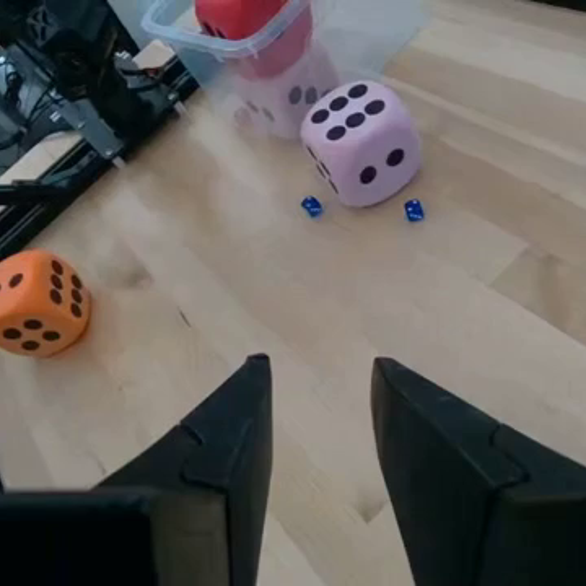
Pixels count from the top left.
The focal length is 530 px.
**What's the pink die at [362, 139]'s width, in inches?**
Roughly 3.4 inches

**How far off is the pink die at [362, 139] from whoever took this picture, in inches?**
Roughly 16.8 inches

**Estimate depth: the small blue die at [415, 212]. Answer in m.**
Roughly 0.454 metres

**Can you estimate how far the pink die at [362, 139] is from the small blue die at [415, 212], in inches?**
Roughly 3.1 inches

